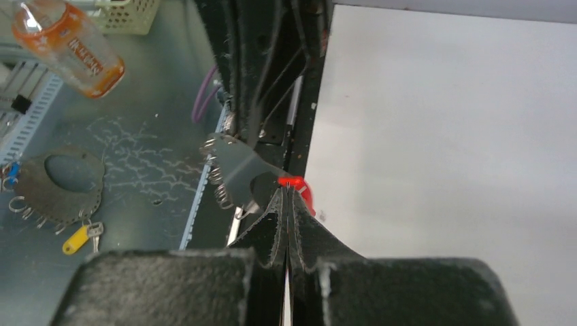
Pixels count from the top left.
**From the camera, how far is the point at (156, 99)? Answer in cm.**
53.9 cm

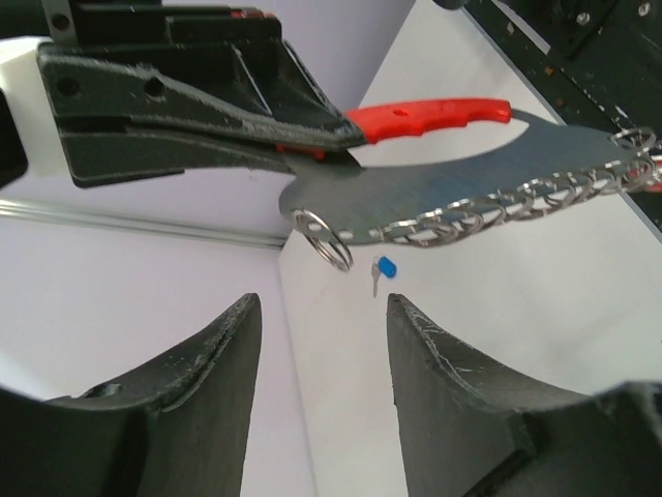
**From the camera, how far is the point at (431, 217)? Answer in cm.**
13.3 cm

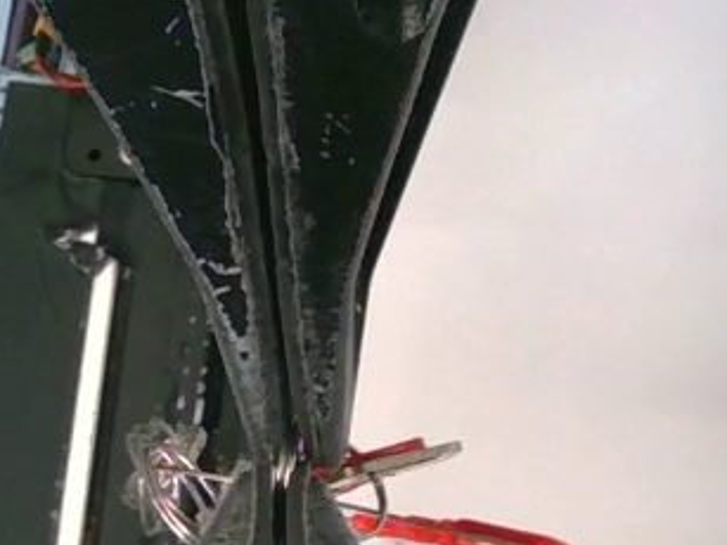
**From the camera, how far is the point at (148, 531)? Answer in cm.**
44.9 cm

